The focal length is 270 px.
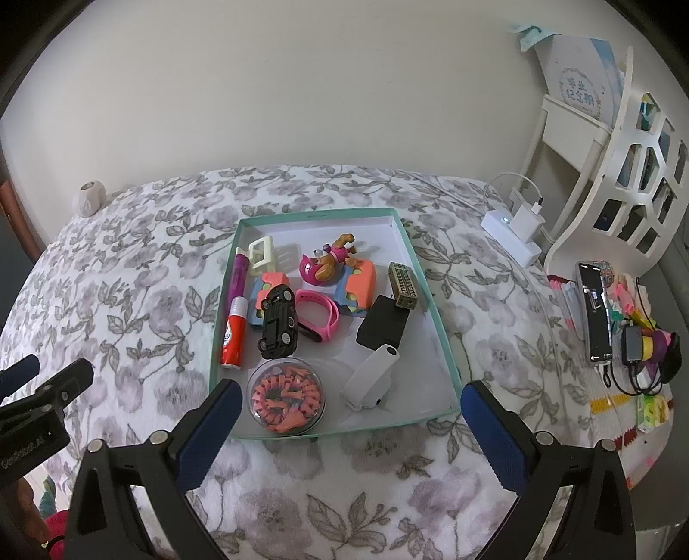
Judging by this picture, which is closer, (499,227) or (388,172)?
(499,227)

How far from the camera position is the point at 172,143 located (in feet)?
1.522

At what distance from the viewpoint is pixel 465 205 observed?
18.01 inches

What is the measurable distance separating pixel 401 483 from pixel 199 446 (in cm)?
19.7

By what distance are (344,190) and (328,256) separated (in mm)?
218

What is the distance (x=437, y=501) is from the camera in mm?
183

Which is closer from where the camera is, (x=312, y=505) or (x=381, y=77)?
(x=312, y=505)

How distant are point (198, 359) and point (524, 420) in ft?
1.212

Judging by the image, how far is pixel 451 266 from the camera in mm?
357

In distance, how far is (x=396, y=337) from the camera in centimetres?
25.1

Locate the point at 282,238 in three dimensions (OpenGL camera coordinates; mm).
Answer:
(-97, 96, -370)

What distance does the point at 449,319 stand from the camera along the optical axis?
0.991 ft

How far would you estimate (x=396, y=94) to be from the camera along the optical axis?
40.8 cm

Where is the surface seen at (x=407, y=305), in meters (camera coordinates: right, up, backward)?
(0.060, -0.002, -0.268)

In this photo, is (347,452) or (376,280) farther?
(376,280)

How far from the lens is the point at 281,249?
14.00 inches

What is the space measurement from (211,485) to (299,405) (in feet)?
0.410

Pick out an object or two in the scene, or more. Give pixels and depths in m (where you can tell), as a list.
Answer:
- purple pen (240,271): 0.289 m
- red-and-white bottle (233,333): 0.246 m
- phone (594,309)
- pink watch band (319,312)
- white chair (624,172)
- black block (383,327): 0.258 m
